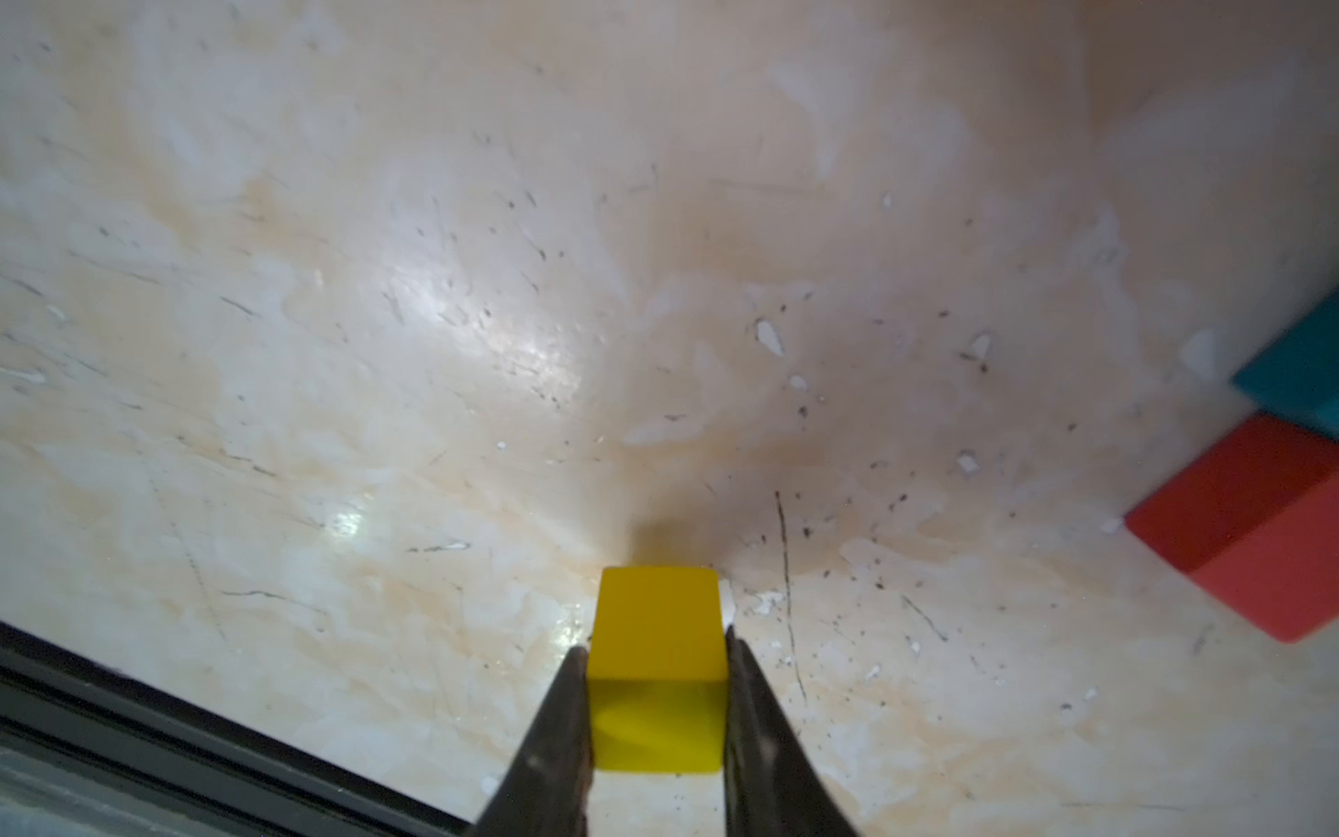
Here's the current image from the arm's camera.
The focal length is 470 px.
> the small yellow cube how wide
2.6cm.
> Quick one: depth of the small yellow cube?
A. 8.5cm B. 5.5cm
A
